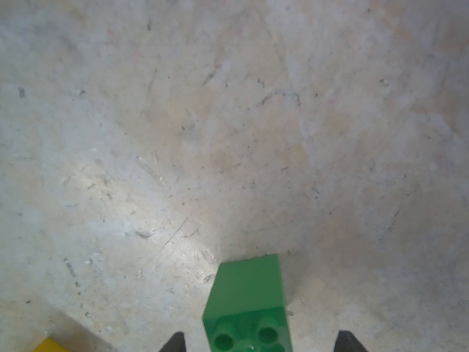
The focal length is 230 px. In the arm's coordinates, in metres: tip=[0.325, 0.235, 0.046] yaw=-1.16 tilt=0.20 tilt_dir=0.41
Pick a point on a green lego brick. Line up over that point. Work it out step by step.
Green lego brick: at (249, 318)
Going straight down, the gripper lands at: (266, 336)
Offset right in the picture ≈ -0.007 m
Offset up in the picture ≈ 0.014 m
Picture right, in the arm's axes = (cos(yaw), sin(yaw)) = (cos(-1.16), sin(-1.16)) = (0.399, -0.917)
Picture up, in the arm's axes = (-sin(yaw), cos(yaw)) = (0.917, 0.399)
Move = offset right * picture right + offset up * picture up = -0.007 * (0.399, -0.917) + 0.014 * (0.917, 0.399) = (0.010, 0.012) m
New position = tip + move = (0.325, 0.235) + (0.010, 0.012) = (0.335, 0.247) m
Distance to move = sqrt(0.010^2 + 0.012^2) = 0.016 m
Lined up already (within 0.02 m)? 0.016 < 0.02, so yes
